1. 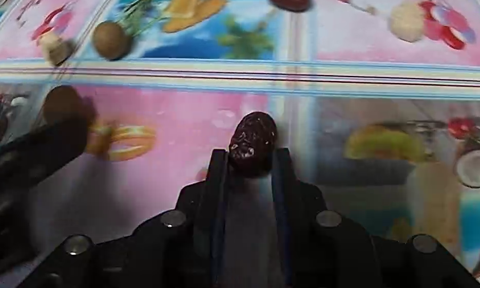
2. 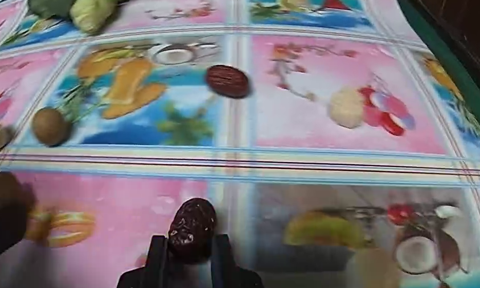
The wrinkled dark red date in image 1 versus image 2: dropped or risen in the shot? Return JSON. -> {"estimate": "risen"}
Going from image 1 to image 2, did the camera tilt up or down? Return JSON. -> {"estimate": "up"}
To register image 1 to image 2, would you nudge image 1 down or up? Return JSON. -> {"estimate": "down"}
